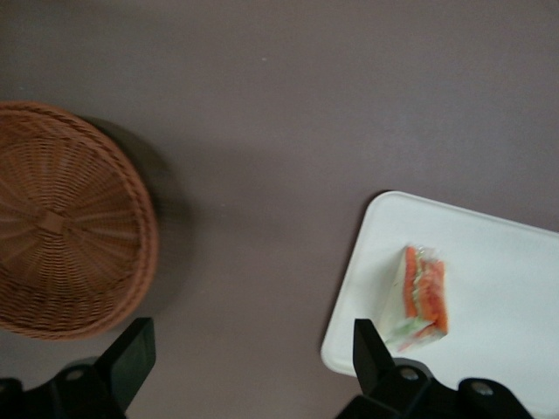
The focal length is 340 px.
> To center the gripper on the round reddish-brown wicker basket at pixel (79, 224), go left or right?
Left.
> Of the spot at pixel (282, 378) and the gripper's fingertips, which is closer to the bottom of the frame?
The spot at pixel (282, 378).
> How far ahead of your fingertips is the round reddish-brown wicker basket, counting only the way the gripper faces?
Roughly 276 mm.
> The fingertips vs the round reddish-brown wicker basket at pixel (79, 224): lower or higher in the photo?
Lower.
